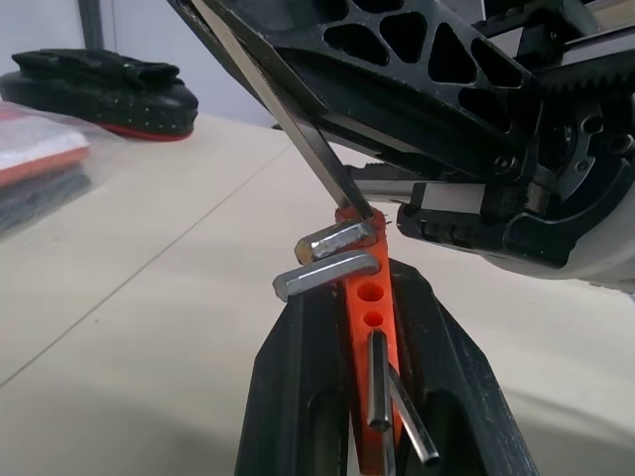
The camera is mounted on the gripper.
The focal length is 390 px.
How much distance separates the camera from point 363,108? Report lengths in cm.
6.6 centimeters.
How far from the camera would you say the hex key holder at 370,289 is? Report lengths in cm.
7.3 centimeters.
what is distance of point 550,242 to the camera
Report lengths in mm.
86 millimeters.
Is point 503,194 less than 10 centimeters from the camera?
Yep.
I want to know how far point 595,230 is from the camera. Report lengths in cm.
8.8 centimeters.
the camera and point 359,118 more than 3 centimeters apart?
Yep.
